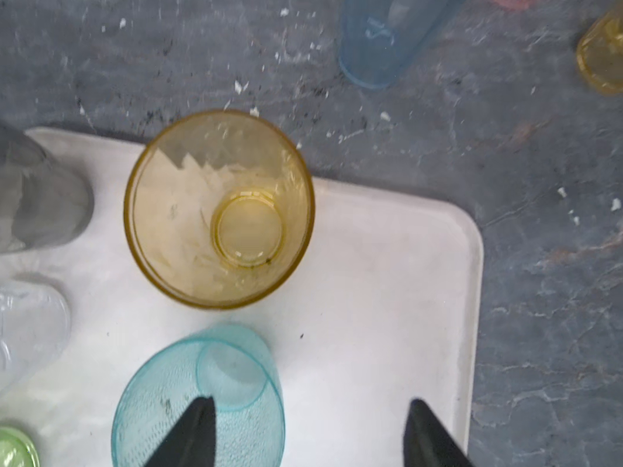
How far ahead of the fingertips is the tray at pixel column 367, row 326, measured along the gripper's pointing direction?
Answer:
0.165 m.
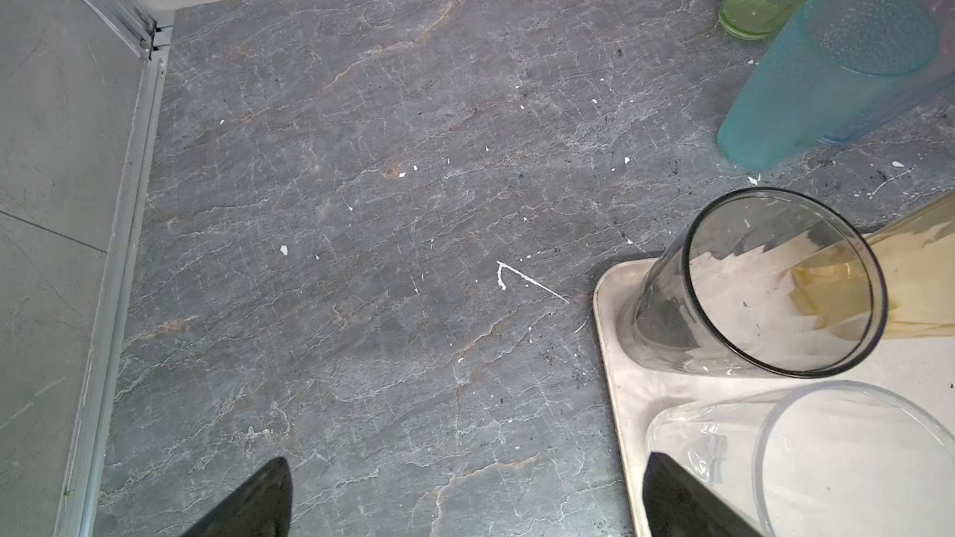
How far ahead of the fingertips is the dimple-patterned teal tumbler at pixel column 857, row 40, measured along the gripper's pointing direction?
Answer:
0.203 m.
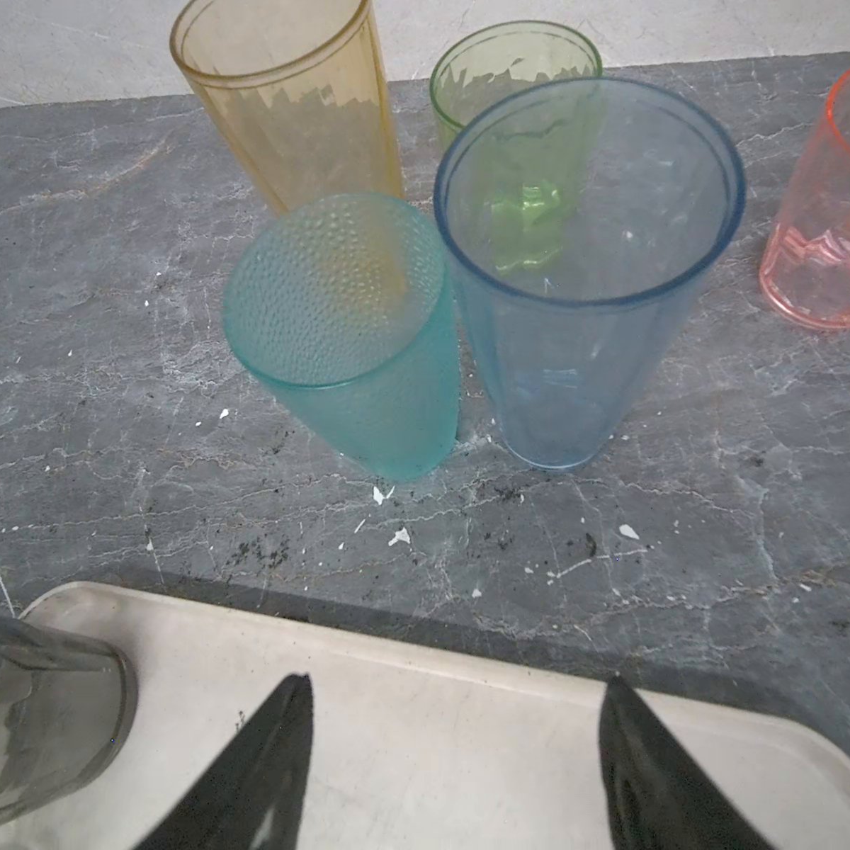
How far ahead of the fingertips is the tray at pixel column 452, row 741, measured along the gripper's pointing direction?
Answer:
0.060 m.
